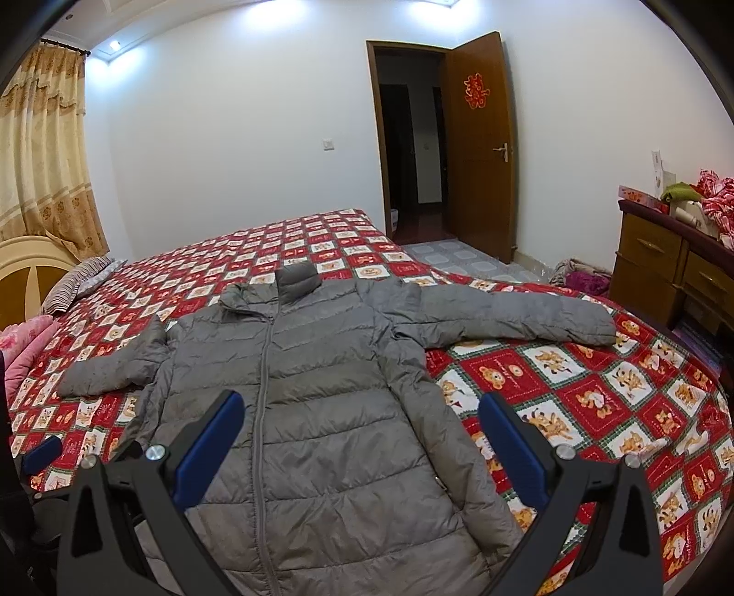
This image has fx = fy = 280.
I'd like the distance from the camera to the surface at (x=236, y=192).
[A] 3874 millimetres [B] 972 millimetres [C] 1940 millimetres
[C] 1940 millimetres
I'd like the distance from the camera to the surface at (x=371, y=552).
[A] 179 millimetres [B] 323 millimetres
[A] 179 millimetres
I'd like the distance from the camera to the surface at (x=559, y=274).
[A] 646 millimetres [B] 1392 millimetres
[B] 1392 millimetres
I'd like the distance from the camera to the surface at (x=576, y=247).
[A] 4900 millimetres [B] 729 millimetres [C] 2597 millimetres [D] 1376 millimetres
[D] 1376 millimetres
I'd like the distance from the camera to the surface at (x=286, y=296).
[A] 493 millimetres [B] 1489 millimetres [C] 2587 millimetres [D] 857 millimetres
[A] 493 millimetres
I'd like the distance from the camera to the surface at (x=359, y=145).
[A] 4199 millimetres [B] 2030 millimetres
[B] 2030 millimetres
